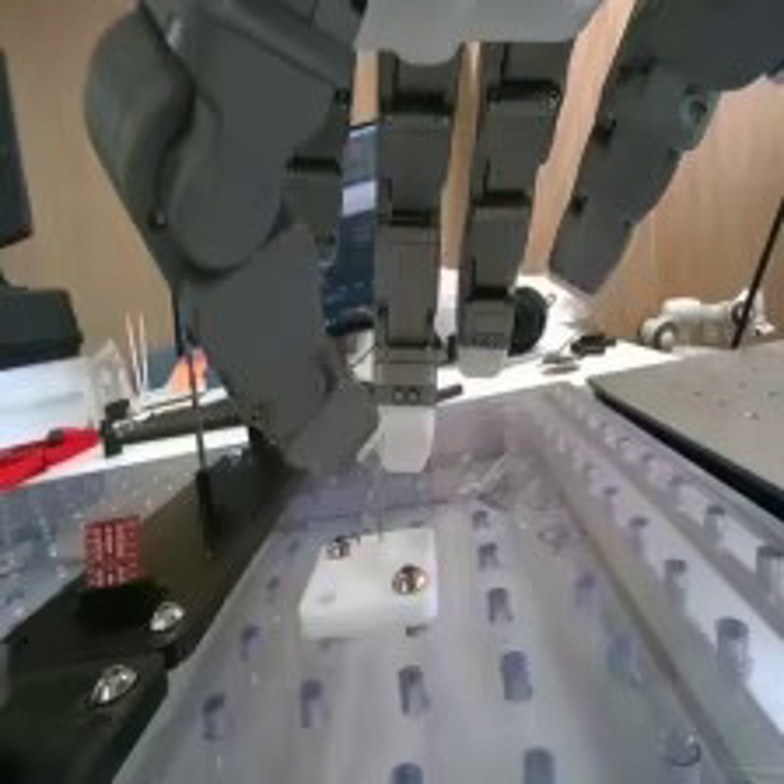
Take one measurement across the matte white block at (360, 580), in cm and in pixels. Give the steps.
True size: about 3.8 cm
Edge pixels: (306, 589), (434, 570)
Size in pixels = sqrt((434 - 306)^2 + (589 - 570)^2) = 129 px
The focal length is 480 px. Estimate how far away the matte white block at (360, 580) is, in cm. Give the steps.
Depth = focal length * true size / size in pixels = 480 * 3.8 / 129 = 14.1 cm
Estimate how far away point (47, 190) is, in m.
2.679
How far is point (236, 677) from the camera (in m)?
0.126
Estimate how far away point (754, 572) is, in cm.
12.4
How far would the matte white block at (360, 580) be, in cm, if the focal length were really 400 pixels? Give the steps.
Depth = focal length * true size / size in pixels = 400 * 3.8 / 129 = 11.8 cm
